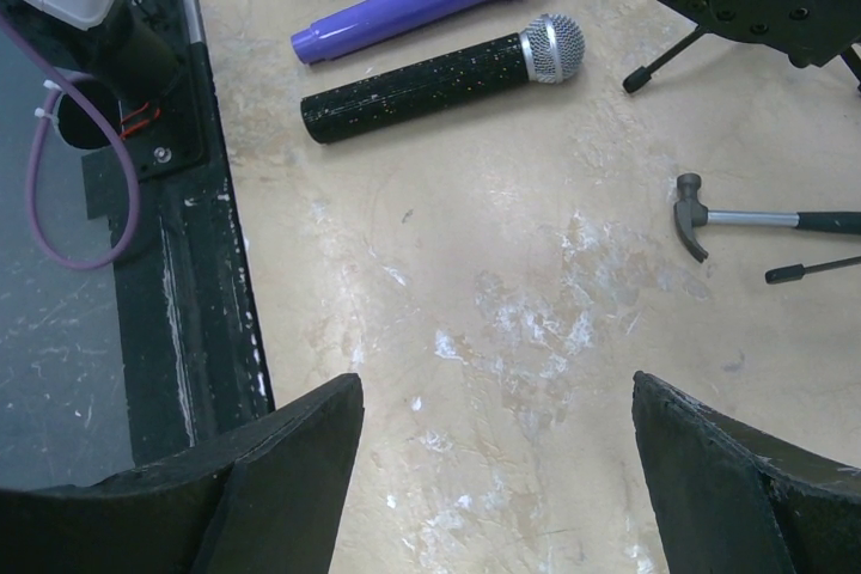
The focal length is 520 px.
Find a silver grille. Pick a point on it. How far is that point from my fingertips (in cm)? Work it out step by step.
Where the fingertips would meet: pixel (496, 386), depth ~ 14.8 cm
Silver grille: pixel (555, 41), depth ~ 39.0 cm
Ahead = object depth - fingertip depth = 39.0 - 14.8 = 24.2 cm
Right of the fingertips ~ 4.1 cm
Down from the fingertips ~ -21.7 cm
Distance = sqrt(ahead**2 + right**2 + down**2) = sqrt(24.2**2 + 4.1**2 + (-21.7)**2) = 32.8 cm
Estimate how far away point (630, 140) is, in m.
0.413
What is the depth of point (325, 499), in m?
0.114
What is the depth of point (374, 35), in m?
0.447
